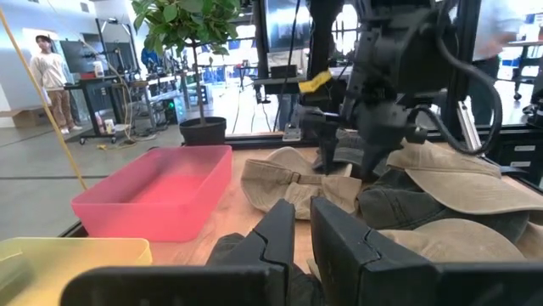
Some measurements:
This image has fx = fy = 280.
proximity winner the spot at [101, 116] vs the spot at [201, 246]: The spot at [201, 246]
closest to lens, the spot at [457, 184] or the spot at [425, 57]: The spot at [425, 57]
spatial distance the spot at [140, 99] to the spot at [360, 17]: 4.898 m
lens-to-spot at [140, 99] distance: 4.554 m
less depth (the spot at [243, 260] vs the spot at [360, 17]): The spot at [243, 260]
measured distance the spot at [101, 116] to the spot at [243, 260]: 5.013 m
